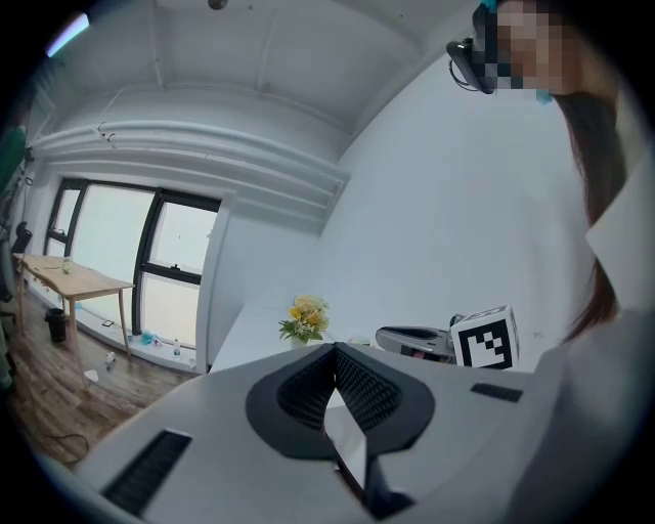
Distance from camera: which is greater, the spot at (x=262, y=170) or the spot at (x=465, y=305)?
the spot at (x=262, y=170)
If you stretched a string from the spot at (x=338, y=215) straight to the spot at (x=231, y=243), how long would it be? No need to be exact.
approx. 91 cm
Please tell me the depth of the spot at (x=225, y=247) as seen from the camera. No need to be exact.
approx. 115 cm
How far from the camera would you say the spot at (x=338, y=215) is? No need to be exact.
approx. 118 cm
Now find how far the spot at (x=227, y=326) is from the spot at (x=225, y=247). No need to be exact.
approx. 68 cm
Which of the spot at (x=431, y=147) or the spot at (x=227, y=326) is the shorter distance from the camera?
the spot at (x=431, y=147)
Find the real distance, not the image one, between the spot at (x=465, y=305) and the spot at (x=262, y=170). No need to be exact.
approx. 152 cm
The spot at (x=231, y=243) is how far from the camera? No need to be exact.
approx. 117 cm
